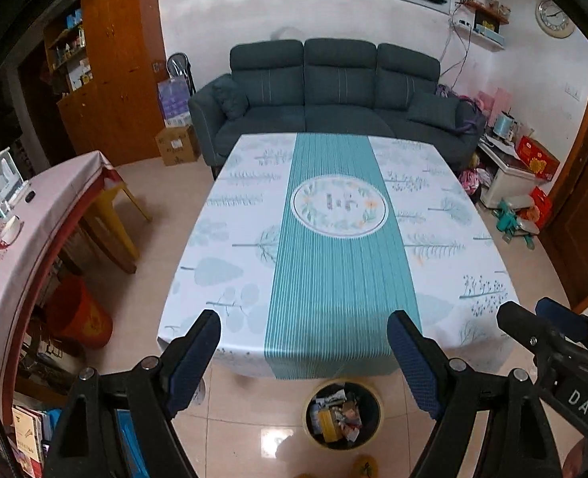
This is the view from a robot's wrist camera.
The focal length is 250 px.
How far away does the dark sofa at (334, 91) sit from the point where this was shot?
168.1 cm
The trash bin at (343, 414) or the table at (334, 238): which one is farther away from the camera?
The trash bin
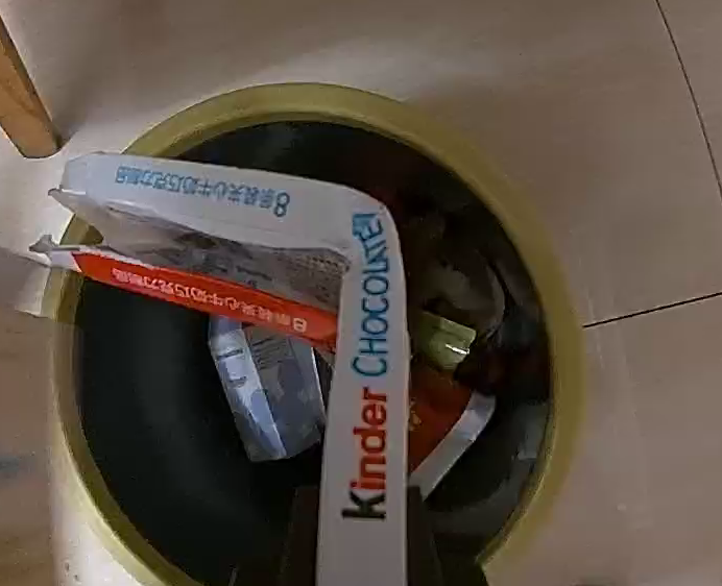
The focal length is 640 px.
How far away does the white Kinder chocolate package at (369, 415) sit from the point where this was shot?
10.1 cm
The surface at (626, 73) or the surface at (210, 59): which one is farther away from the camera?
The surface at (210, 59)
